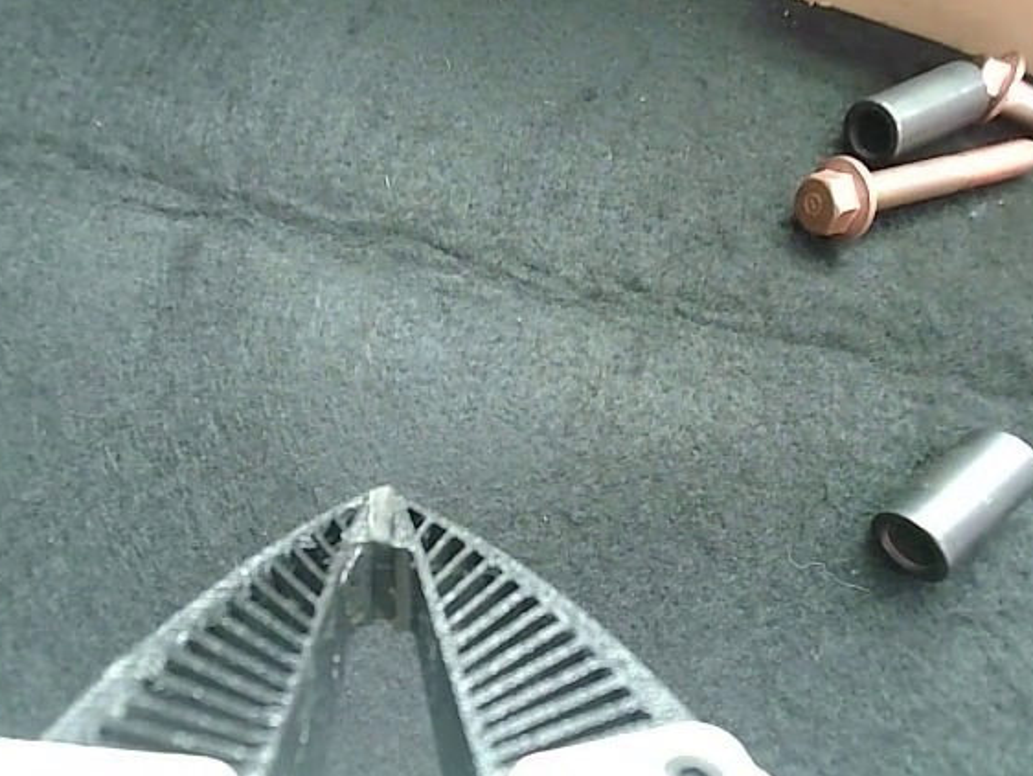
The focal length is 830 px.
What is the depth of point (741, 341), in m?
0.19
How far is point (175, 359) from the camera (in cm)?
17.6
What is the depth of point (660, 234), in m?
0.20
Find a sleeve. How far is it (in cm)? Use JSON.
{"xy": [954, 508], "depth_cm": 16.6}
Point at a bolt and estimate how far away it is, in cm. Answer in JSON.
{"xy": [896, 186], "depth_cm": 20.3}
